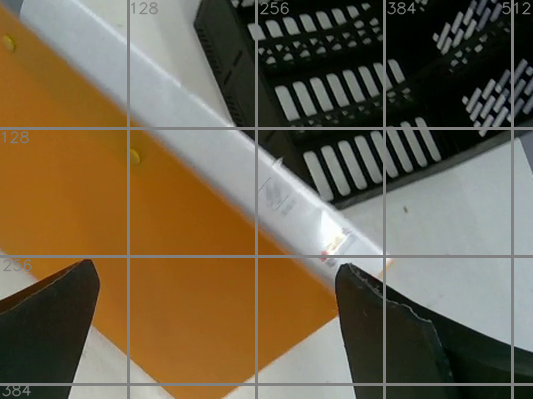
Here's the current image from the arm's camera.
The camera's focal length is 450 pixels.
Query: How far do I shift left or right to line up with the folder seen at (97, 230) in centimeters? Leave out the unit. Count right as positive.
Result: -7.7
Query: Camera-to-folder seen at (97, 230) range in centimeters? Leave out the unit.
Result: 27.1
